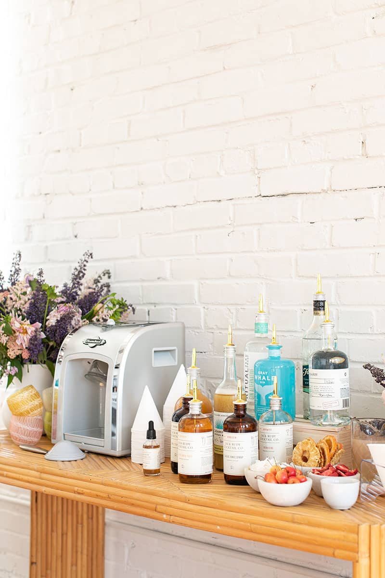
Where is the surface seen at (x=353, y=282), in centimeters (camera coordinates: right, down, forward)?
(39, -2, 144)

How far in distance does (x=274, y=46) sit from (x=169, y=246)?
2.03 ft

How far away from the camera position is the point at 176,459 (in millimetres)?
1253

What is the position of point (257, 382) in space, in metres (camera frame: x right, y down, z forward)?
(0.14, 0.21, 1.31)

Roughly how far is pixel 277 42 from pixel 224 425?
101cm

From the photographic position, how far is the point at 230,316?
1.66 meters

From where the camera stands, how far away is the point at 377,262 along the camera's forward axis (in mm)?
1409

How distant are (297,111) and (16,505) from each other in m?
1.58

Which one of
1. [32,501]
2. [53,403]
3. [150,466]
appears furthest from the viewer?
[32,501]

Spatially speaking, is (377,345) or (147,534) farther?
(147,534)

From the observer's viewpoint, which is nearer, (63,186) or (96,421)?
(96,421)

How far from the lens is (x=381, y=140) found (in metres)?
1.41

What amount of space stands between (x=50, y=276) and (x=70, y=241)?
0.15 m

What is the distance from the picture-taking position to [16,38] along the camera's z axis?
2.20 metres

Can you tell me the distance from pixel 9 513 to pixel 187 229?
1.19m

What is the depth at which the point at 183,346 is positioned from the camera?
1.59 metres

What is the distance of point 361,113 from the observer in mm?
1435

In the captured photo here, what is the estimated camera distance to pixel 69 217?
202cm

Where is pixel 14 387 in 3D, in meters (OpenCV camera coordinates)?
(-0.53, 0.30, 1.79)

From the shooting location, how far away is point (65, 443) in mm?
1409

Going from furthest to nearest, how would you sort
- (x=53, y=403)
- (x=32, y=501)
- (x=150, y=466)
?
1. (x=32, y=501)
2. (x=53, y=403)
3. (x=150, y=466)

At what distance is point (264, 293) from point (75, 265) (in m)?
0.72

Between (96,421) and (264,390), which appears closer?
(264,390)
